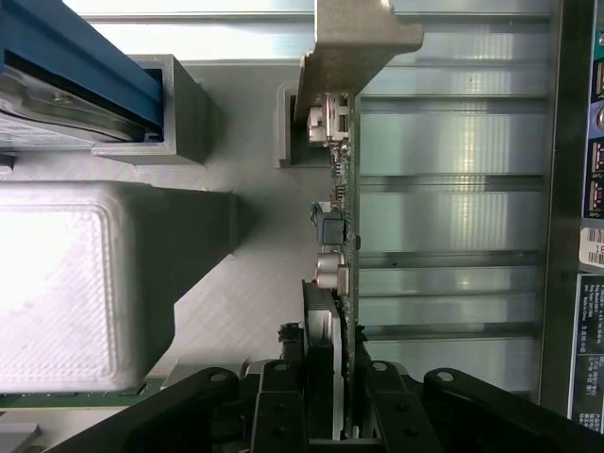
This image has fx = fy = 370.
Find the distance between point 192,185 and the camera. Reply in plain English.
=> The camera is separated from point 192,185 by 18.5 centimetres.
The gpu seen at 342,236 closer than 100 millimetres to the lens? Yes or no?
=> No.
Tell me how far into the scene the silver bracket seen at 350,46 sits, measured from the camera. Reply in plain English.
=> The camera sees the silver bracket seen at 350,46 at a depth of 7.1 centimetres.
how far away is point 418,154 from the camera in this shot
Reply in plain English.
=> Point 418,154 is at a depth of 18.9 centimetres.
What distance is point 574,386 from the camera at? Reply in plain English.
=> From the lens, point 574,386 is about 18.7 centimetres away.
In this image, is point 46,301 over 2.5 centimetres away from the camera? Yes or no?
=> Yes.
